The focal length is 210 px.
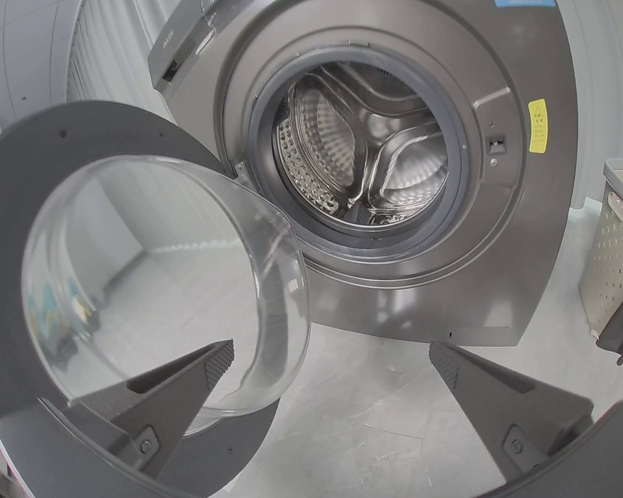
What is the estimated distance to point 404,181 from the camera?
1.608 ft

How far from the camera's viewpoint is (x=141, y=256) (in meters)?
2.939

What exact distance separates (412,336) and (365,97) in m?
0.585

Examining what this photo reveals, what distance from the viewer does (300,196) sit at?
1.378 ft

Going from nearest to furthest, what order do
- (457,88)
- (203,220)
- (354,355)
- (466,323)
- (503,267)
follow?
(457,88)
(503,267)
(466,323)
(354,355)
(203,220)

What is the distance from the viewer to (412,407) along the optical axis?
0.369 meters

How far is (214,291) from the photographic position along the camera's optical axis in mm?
1149

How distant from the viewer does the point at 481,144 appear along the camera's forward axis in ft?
0.543

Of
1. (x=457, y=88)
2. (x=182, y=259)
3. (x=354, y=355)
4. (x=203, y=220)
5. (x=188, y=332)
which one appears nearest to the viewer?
(x=457, y=88)

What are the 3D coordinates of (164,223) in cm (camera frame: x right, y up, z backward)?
(-152.4, 24.9, -194.9)

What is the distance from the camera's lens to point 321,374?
0.532 metres

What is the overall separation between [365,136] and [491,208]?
0.380 metres

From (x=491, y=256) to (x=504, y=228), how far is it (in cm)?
5.0

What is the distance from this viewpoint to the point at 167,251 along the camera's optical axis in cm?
241.3

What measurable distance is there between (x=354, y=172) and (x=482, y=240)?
409mm

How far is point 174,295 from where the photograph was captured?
4.391 ft

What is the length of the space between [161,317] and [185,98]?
4.445 ft

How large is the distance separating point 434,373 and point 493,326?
176 millimetres

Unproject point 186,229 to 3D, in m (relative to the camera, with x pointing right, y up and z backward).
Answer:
(-1.170, 0.168, -1.815)

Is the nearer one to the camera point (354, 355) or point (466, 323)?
point (466, 323)

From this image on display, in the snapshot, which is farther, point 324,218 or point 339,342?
point 339,342

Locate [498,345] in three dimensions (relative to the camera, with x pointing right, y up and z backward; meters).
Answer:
(0.412, -0.226, -0.347)

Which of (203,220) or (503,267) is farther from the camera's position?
(203,220)
